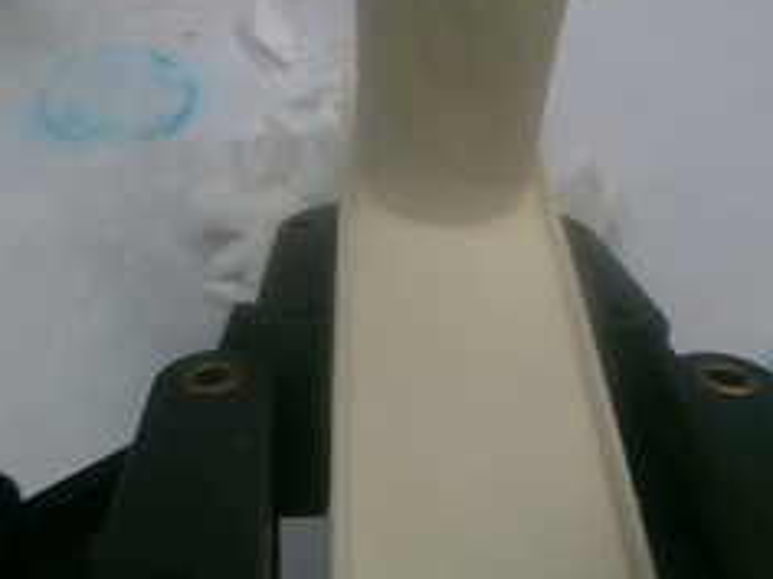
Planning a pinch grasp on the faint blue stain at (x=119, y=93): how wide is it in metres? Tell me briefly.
The faint blue stain at (x=119, y=93): about 0.050 m.
